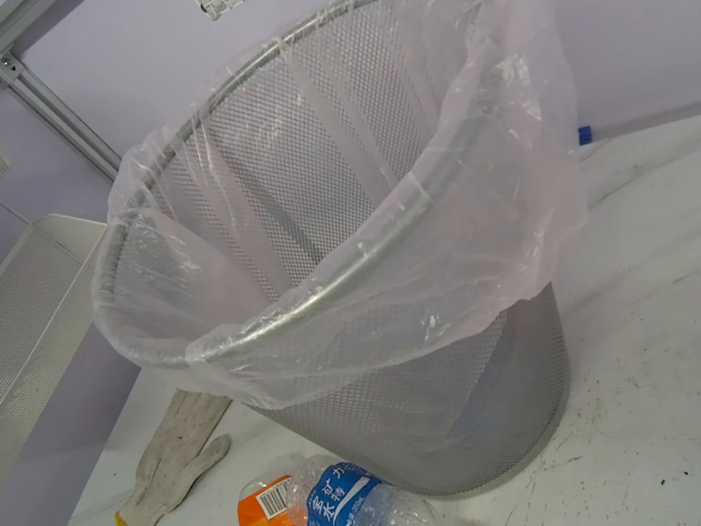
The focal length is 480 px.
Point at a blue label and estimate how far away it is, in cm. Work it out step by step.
Location: (340, 493)
Opposite edges: (308, 495), (356, 514)
Span in the image = sqrt((356 - 308)^2 + (514 - 495)^2) = 52 px
Actual span ≈ 4.2 cm
Distance from the camera = focal length * actual span / span in the image = 480 * 4.2 / 52 = 38.8 cm
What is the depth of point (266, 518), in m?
0.45
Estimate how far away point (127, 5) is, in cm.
56.5
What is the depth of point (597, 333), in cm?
41.2
